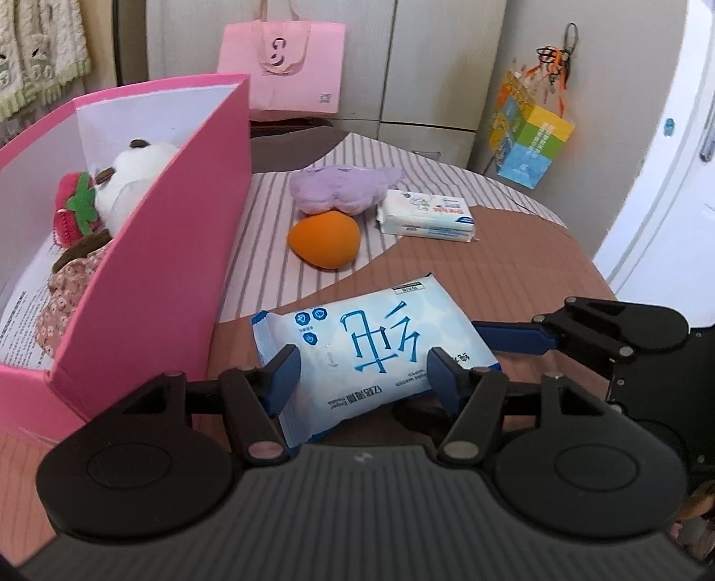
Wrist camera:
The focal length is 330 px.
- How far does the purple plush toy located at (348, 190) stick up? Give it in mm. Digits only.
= 58
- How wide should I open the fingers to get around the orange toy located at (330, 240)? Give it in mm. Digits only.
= 49
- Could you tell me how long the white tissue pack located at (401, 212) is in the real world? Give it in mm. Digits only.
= 83
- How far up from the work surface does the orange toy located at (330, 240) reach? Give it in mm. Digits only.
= 38
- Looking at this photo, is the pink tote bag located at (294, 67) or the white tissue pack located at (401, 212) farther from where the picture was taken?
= pink tote bag
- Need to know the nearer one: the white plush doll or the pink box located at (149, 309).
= pink box
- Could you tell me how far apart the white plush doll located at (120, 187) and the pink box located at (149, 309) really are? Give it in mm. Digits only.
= 149
